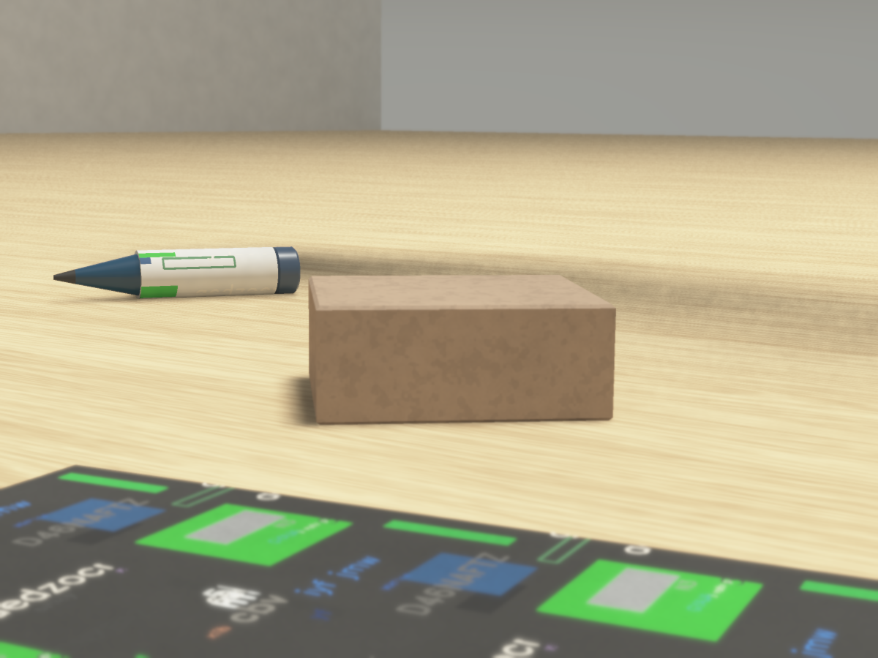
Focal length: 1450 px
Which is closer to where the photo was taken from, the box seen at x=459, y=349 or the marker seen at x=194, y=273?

The box.

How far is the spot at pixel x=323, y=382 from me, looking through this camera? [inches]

12.5 inches.

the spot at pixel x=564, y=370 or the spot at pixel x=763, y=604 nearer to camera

The spot at pixel x=763, y=604.

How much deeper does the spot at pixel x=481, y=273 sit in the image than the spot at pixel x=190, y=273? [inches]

3.9 inches.

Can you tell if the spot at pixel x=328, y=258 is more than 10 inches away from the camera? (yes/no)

Yes.

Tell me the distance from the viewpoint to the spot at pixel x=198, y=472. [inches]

10.9 inches.

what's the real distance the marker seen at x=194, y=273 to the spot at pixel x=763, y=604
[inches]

15.0 inches.

